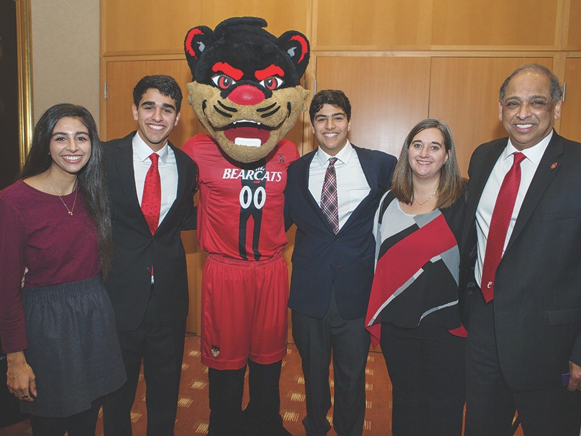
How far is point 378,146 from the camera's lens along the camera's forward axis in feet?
11.9

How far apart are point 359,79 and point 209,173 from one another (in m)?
1.92

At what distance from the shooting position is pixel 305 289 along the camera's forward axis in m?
2.15

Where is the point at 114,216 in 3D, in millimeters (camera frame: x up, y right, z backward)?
(9, -787, -1918)

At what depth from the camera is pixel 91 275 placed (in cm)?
168

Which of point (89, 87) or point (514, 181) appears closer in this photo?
point (514, 181)

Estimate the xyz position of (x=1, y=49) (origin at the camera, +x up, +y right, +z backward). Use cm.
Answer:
(112, -192, -289)

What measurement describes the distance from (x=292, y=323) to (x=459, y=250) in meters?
0.95

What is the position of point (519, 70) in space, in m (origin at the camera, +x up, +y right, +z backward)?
(0.58, 0.90, -1.63)

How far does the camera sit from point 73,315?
159cm

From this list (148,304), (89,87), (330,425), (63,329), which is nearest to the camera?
(63,329)

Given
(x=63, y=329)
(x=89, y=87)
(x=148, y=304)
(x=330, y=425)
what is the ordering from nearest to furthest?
1. (x=63, y=329)
2. (x=148, y=304)
3. (x=330, y=425)
4. (x=89, y=87)

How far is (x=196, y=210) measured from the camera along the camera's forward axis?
7.97 feet

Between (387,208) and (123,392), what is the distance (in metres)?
1.50

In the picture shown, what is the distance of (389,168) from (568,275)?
3.32 feet

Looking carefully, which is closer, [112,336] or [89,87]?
[112,336]

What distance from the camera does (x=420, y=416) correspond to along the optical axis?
189 centimetres

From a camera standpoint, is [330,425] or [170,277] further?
[330,425]

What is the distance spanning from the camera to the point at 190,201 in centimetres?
229

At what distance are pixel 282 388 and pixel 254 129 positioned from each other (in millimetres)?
1902

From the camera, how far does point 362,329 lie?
213 cm

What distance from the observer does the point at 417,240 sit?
71.9 inches

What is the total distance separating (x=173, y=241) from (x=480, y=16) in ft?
9.74
